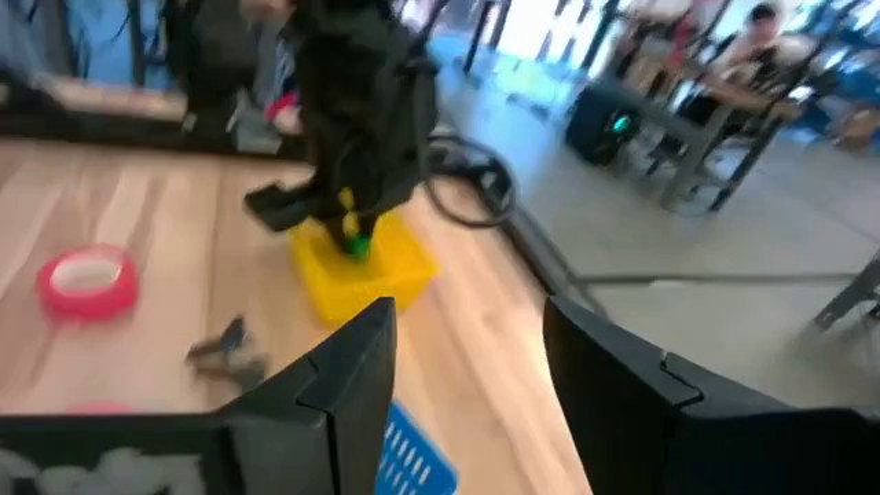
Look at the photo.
Prompt: Before grasping the blue basket near (414,473), should you move the gripper right? Yes or no?
Response: no

Prompt: Give me the fingertip distance to the red roll near (87,281).
Response: 366 millimetres

Prompt: How much reach is still needed along the approach axis to get level with the blue basket near (414,473)?
Response: 117 millimetres

